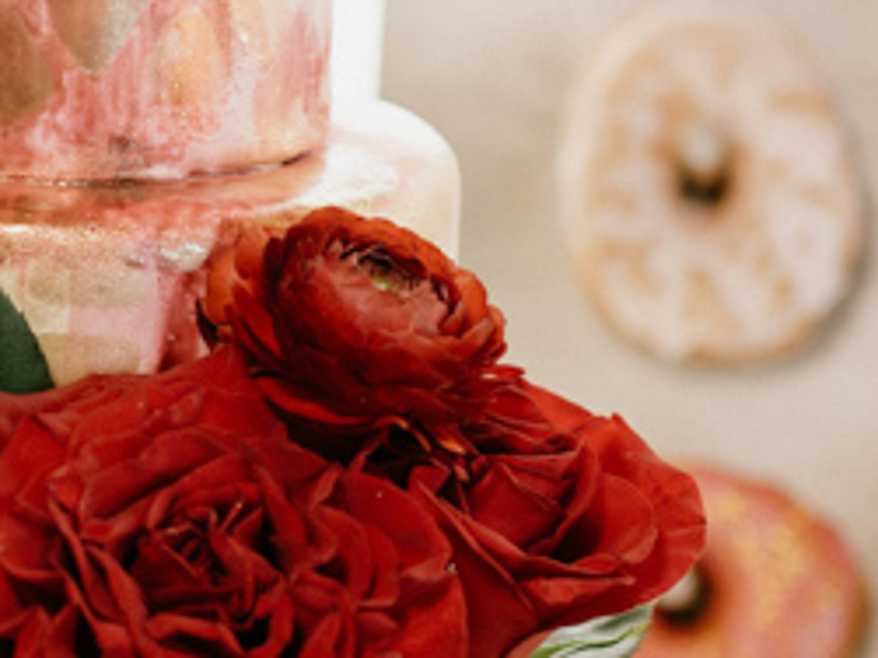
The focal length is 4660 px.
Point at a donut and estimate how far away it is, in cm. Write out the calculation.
Location: (704, 187)
Opposite edges: (666, 12), (746, 365)
Span in the image = √((746 - 666)² + (365 - 12)²) = 362 px
True span ≈ 9.2 cm
Distance from the camera = focal length × true span / span in the image = 4660 × 9.2 / 362 = 118.4 cm
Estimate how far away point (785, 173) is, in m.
1.182
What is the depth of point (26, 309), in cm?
89.6
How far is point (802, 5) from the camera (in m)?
1.189
